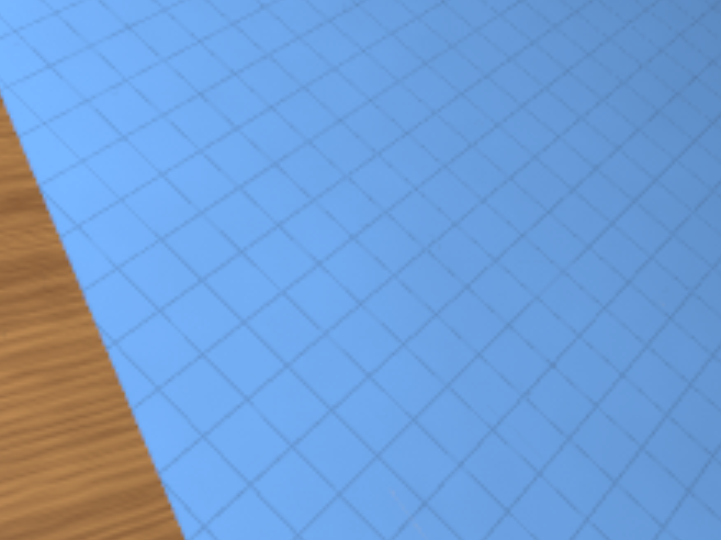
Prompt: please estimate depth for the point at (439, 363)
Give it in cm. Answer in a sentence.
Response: The depth of the point at (439, 363) is 31 cm.

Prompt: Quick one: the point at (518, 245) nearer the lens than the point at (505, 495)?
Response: no

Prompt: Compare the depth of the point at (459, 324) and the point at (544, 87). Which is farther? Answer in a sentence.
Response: Between the point at (544, 87) and the point at (459, 324), the one that lies farther from the camera is the point at (544, 87).

